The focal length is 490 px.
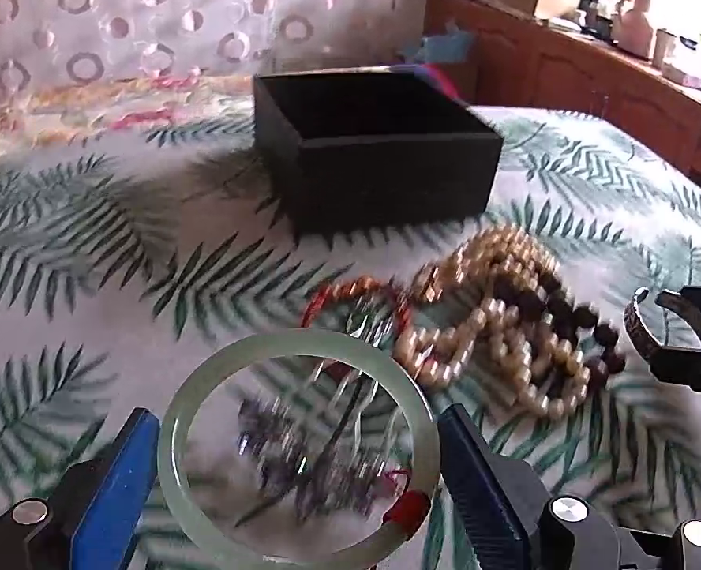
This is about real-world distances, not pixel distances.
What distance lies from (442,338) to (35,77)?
2156 mm

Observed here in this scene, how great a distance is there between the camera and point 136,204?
285 millimetres

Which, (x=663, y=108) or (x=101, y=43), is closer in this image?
(x=663, y=108)

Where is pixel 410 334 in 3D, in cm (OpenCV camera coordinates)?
(2.6, 2.1, 20.8)

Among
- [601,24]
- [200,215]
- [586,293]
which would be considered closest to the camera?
[586,293]

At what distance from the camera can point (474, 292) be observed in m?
0.248

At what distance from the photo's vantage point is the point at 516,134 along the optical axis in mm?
430

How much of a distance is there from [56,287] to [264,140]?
0.540 ft

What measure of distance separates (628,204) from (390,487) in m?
0.322

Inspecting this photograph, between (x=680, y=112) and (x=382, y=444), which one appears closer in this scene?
(x=382, y=444)

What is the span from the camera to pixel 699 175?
3.659 ft

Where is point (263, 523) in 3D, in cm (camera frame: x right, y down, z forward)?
(-2.8, 8.1, 14.8)

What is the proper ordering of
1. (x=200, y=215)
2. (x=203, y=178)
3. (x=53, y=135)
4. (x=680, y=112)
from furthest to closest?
(x=680, y=112) > (x=53, y=135) > (x=203, y=178) > (x=200, y=215)

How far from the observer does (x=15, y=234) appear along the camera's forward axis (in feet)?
0.829

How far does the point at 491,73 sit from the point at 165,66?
1.394 m

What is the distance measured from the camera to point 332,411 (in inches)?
7.36

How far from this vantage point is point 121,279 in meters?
0.231

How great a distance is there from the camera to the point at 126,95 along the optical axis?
3.921 ft

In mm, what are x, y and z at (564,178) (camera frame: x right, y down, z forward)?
(179, -88, 371)

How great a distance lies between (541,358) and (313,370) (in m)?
0.103

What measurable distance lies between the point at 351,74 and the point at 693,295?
0.278 metres

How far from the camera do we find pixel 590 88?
4.614 feet

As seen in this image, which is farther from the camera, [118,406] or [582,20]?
[582,20]
